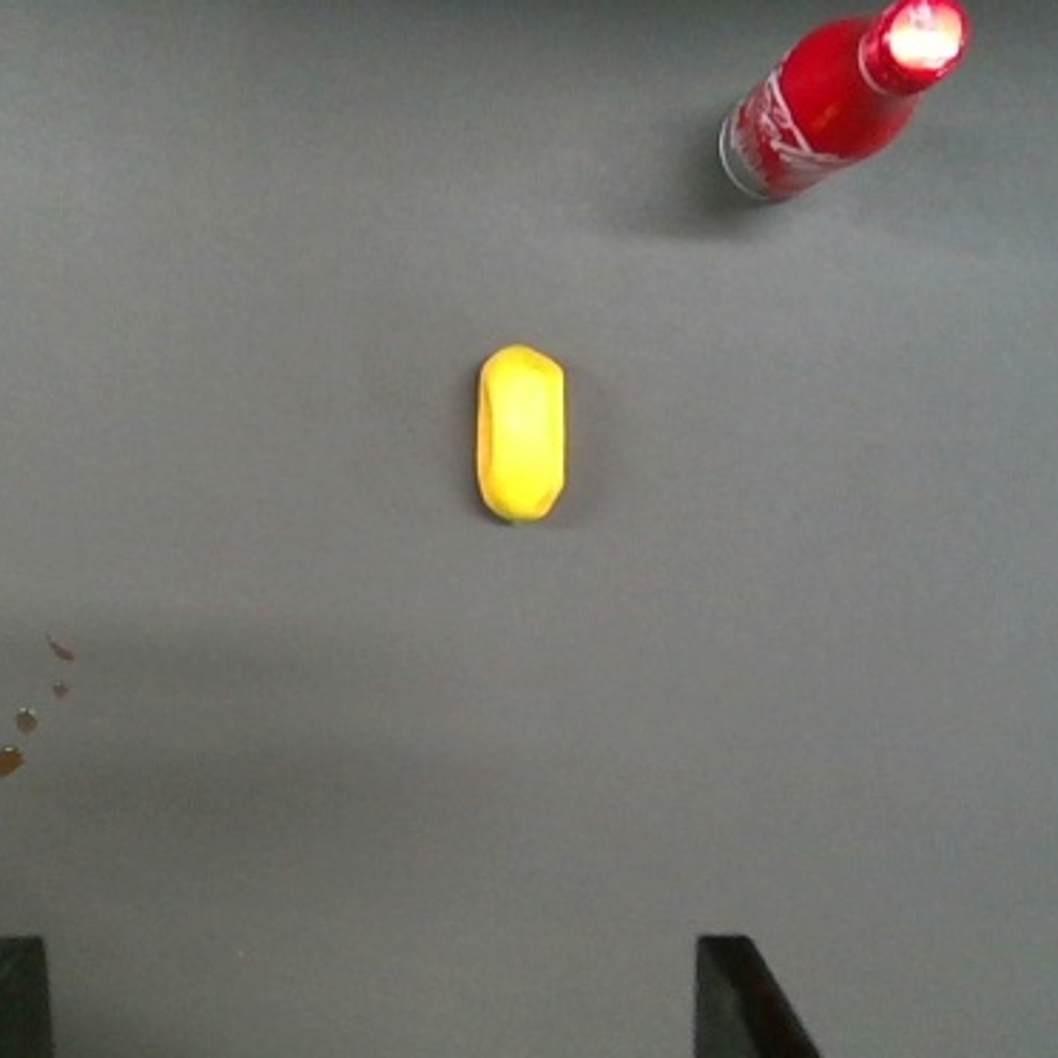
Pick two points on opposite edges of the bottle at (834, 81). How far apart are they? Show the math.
True size ≈ 5.0 cm
Opposite edges: (797, 44), (892, 138)
Size in the image = √((892 − 797)² + (138 − 44)²) = 134 px
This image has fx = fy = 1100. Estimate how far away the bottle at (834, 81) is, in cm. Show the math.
Distance = focal length × true size ÷ size in the image = 1100 × 5.0 ÷ 134 = 41.0 cm
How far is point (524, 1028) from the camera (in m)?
0.619
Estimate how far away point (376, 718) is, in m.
0.585
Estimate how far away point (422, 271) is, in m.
0.535
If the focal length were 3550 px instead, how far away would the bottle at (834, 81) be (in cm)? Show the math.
Distance = focal length × true size ÷ size in the image = 3550 × 5.0 ÷ 134 = 132.5 cm
